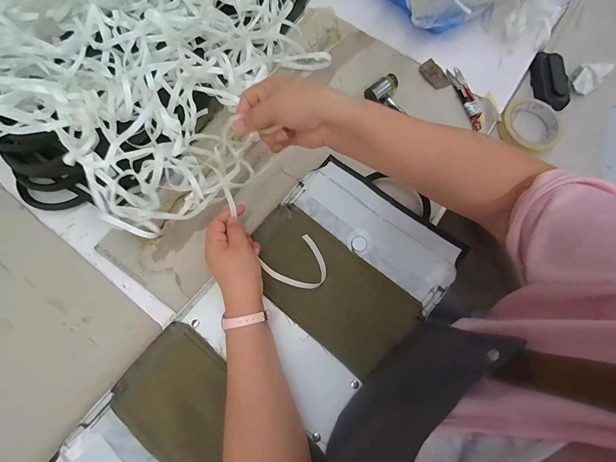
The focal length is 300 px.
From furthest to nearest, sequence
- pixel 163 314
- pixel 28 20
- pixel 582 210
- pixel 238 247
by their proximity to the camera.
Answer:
pixel 28 20
pixel 163 314
pixel 238 247
pixel 582 210

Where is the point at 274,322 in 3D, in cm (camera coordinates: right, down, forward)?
(-4.3, 11.7, 39.0)

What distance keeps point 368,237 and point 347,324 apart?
4.78 inches

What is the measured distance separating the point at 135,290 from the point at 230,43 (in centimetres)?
38.8

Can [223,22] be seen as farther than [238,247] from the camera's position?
Yes

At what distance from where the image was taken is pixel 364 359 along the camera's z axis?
37.8 cm

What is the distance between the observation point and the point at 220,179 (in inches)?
15.43

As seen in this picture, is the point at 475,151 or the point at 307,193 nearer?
the point at 475,151

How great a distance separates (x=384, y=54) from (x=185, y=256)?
1.508ft

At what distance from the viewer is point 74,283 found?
0.41 m

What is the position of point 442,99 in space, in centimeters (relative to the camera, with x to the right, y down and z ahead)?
(22.4, -21.9, 50.6)

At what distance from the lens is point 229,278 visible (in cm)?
35.0

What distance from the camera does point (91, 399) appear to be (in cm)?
36.4

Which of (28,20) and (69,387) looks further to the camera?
(28,20)

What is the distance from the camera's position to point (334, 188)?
43.8 centimetres

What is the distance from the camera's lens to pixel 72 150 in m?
0.35

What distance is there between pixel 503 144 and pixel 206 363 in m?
0.42

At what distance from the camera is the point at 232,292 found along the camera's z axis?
1.139 feet

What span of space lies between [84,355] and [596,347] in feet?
1.68

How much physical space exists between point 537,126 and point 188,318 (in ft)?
2.07

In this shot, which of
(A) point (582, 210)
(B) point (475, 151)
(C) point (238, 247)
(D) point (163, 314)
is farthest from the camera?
(D) point (163, 314)

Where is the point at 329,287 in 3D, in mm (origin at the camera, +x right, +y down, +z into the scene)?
(29, 75, 400)

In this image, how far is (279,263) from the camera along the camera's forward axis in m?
0.41
